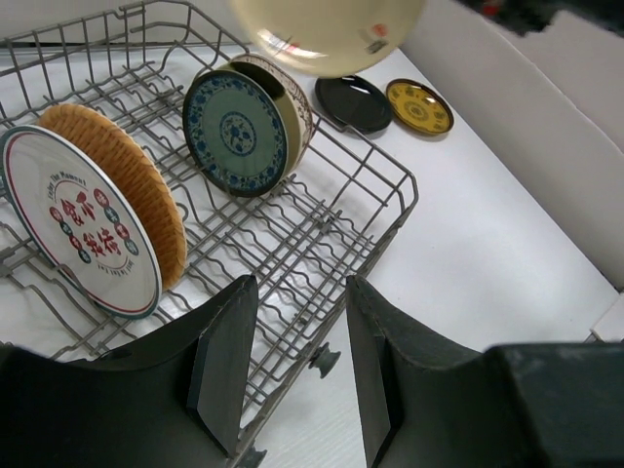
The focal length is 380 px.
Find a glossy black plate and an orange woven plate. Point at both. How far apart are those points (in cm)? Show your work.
Glossy black plate: pixel (353, 102), depth ≈ 67.3 cm
Orange woven plate: pixel (127, 185), depth ≈ 28.3 cm
Difference across the image ≈ 29.0 cm
Depth difference = 67.3 - 28.3 = 39.0 cm
Straight-line distance = sqrt(difference across the image^2 + depth difference^2) = sqrt(29.0^2 + 39.0^2) = 48.6 cm
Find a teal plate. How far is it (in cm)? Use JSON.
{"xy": [234, 132], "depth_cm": 44.8}
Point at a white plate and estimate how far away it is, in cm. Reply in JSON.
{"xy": [83, 229], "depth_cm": 32.2}
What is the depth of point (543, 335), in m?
0.554
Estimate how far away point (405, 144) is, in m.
0.679
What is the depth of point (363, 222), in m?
0.544
